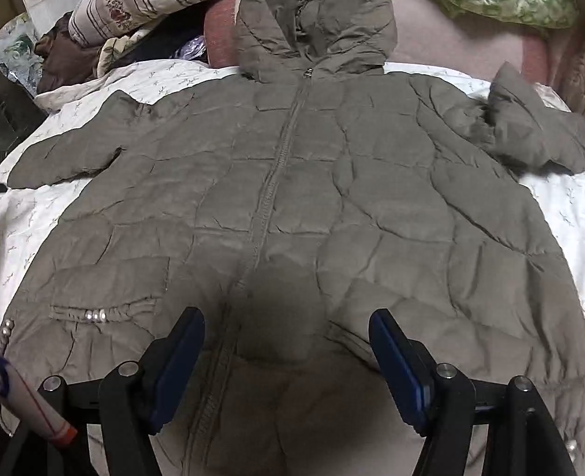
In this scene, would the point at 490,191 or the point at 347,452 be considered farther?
the point at 490,191

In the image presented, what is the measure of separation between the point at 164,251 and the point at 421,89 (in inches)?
14.57

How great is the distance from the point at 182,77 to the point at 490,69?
65.1cm

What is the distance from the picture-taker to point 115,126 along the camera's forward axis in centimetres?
32.7

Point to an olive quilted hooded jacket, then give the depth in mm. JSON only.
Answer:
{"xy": [291, 203], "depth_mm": 231}

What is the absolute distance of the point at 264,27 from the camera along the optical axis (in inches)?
14.52

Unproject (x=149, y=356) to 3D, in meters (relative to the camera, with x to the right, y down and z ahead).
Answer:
(-0.045, 0.037, 0.077)

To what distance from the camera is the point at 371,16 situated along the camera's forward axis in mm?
335

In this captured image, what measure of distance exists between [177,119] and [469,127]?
14.45 inches

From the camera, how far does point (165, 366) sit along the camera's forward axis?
7.3 cm

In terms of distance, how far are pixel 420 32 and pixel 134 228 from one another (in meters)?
0.576

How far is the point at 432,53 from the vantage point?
42.7 cm

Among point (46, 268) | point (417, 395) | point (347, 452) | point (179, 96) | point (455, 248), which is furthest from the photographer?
point (179, 96)

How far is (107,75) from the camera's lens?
54.7 cm

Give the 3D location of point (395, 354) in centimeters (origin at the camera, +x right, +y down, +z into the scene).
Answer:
(3.3, 3.8, 8.3)

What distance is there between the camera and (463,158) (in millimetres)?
240

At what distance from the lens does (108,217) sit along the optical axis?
0.245 m

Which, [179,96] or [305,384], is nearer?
[305,384]
